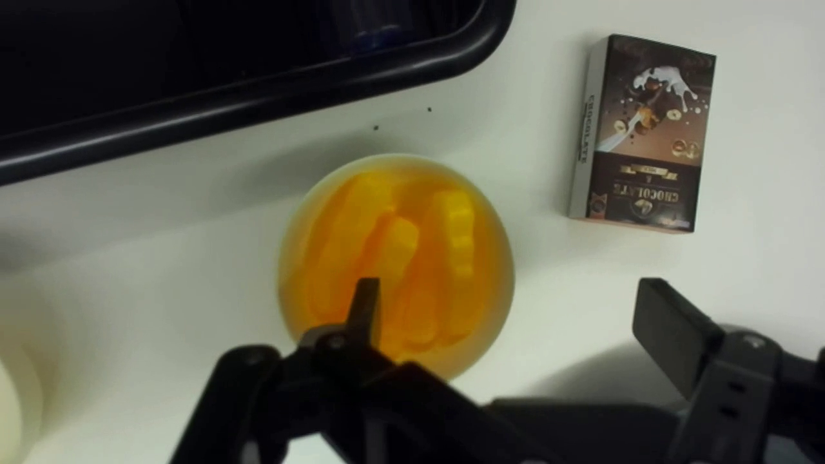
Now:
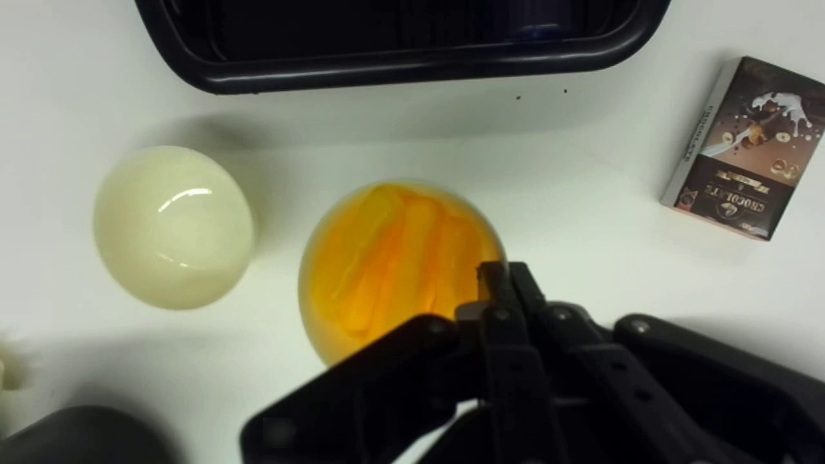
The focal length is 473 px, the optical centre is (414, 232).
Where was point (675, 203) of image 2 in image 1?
[587, 214]
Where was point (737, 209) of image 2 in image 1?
[652, 204]
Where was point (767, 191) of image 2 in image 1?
[675, 177]
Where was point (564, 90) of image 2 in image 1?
[428, 108]
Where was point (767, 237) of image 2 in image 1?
[689, 228]
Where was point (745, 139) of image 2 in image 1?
[638, 124]
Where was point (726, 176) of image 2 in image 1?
[630, 170]
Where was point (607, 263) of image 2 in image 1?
[530, 301]
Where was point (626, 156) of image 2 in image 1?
[518, 171]
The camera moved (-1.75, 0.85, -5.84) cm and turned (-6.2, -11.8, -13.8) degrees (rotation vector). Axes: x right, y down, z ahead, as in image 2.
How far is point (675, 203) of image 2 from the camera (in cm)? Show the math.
In image 1: (587, 214)
Lens distortion: small
Without the rotation = (587, 214) rotated by (6.2, 11.8, 13.8) degrees = (715, 217)
Parallax in x = 715 - 675 = 40 px
Pixels from centre = 715 - 414 = 301 px
Depth = (focal length · move right - pixels from centre · move ahead) / parallax = (473 · (-1.75) - 301 · (-5.84)) / 40 = (-827.75 - (-1757.84)) / 40 = 930.09 / 40 = 23.3 cm
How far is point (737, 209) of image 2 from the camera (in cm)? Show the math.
In image 1: (652, 204)
Lens distortion: small
Without the rotation = (652, 204) rotated by (6.2, 11.8, 13.8) degrees = (798, 224)
Parallax in x = 798 - 737 = 61 px
Pixels from centre = 798 - 414 = 384 px
Depth = (focal length · move right - pixels from centre · move ahead) / parallax = (473 · (-1.75) - 384 · (-5.84)) / 61 = (-827.75 - (-2242.56)) / 61 = 1414.81 / 61 = 23.2 cm
